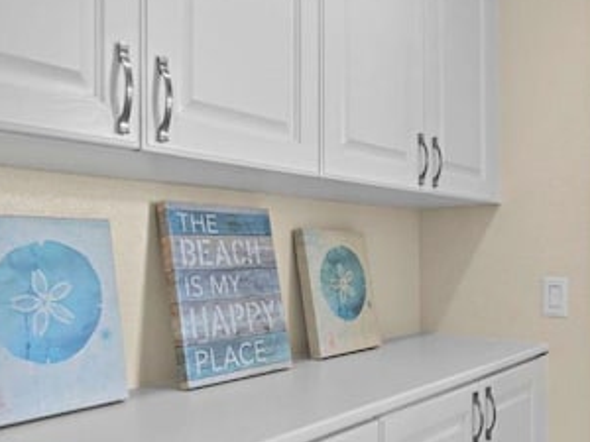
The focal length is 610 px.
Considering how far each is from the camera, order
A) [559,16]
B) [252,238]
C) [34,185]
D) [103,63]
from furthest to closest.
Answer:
[559,16]
[252,238]
[34,185]
[103,63]

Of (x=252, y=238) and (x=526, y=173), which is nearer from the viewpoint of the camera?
(x=252, y=238)

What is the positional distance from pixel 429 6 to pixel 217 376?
3.96ft

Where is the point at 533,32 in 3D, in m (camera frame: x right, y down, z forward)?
(0.81, -0.63, 2.02)

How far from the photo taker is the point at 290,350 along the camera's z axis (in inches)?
64.3

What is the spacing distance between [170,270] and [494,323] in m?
1.18

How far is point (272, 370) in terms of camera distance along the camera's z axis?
1530 millimetres

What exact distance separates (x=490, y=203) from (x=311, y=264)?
71 cm

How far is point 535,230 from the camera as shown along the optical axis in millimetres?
1969

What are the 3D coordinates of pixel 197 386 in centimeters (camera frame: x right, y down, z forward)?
(-21, 37, 136)

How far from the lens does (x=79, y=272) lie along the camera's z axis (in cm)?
127

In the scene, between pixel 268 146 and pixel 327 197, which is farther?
pixel 327 197

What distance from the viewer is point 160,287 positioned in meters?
1.46

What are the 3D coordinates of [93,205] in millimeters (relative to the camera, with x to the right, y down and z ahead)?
(-422, -29, 1358)

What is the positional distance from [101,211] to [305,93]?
1.70ft

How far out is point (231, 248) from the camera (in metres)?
1.56

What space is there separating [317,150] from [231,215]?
30 cm

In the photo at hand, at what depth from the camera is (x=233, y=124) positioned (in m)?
1.25

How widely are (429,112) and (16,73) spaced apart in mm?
1152

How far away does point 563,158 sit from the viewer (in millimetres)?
1920

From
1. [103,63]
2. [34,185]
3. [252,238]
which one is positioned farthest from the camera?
[252,238]

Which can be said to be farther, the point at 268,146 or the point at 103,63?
the point at 268,146

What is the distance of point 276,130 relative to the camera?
1.34 meters
